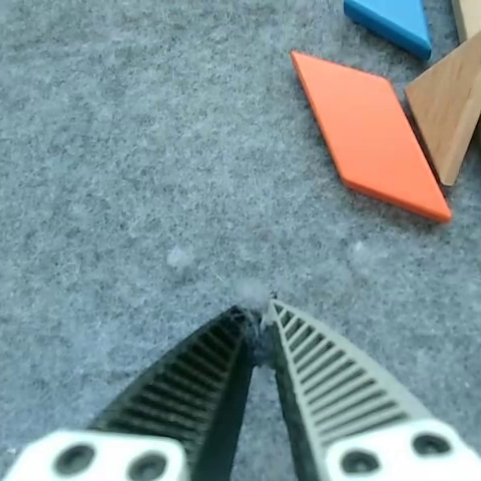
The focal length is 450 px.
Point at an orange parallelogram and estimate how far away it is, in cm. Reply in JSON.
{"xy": [377, 154], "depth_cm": 14.1}
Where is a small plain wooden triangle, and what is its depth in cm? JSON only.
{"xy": [448, 95], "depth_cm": 13.7}
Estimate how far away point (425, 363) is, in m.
0.136
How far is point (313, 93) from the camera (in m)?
0.149
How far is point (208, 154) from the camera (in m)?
0.163
